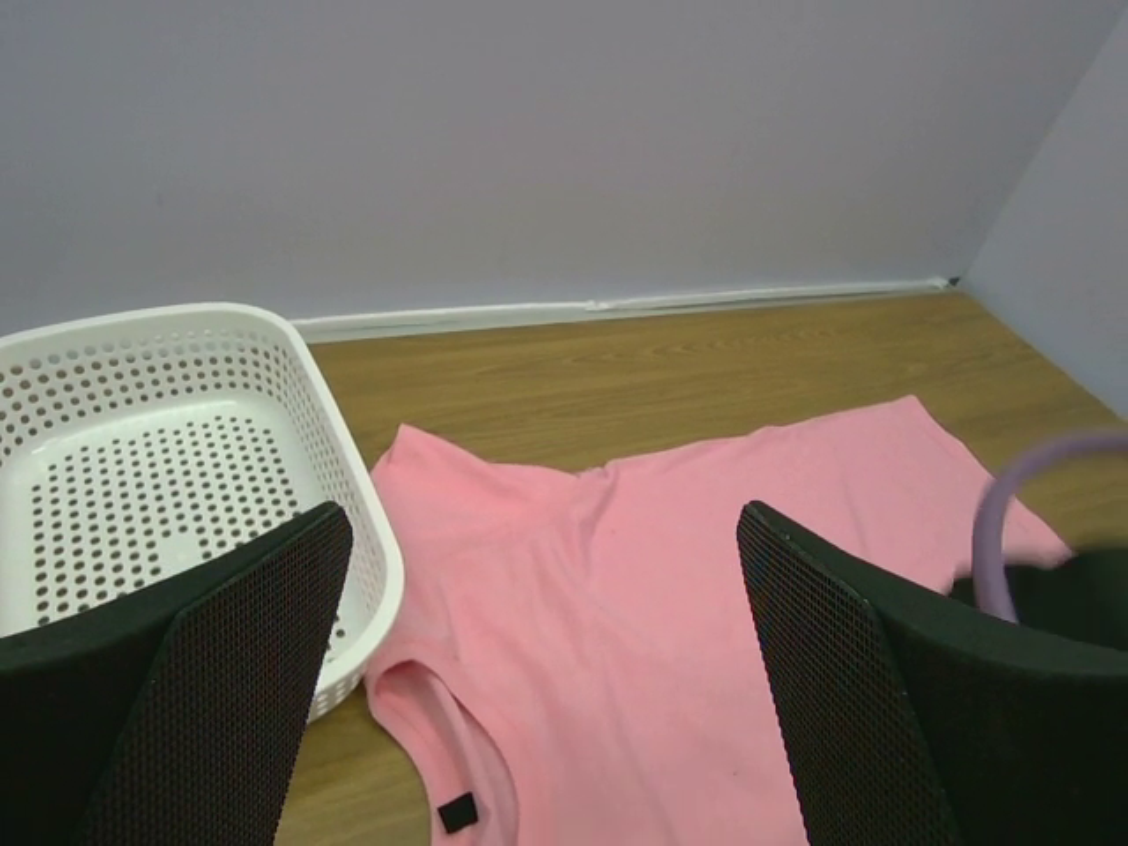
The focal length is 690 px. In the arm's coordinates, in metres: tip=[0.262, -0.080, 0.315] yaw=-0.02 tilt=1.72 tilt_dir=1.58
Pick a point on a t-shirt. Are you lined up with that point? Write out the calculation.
T-shirt: at (566, 674)
Spot straight below the gripper: below the image
Gap right in the image ≈ 0.044 m
Gap up in the image ≈ 0.128 m
Image right, in the arm's axes = (cos(yaw), sin(yaw)) = (cos(-0.02), sin(-0.02)) = (1.000, -0.020)
Image up, in the arm's axes = (-sin(yaw), cos(yaw)) = (0.020, 1.000)
Move = gap right * image right + gap up * image up = 0.044 * (1.000, -0.020) + 0.128 * (0.020, 1.000) = (0.047, 0.127) m
Target = tip + move = (0.262, -0.080) + (0.047, 0.127) = (0.309, 0.047) m
Distance to move = sqrt(0.047^2 + 0.127^2) = 0.135 m
Lined up (within 0.02 m)? 0.135 >= 0.02, so no
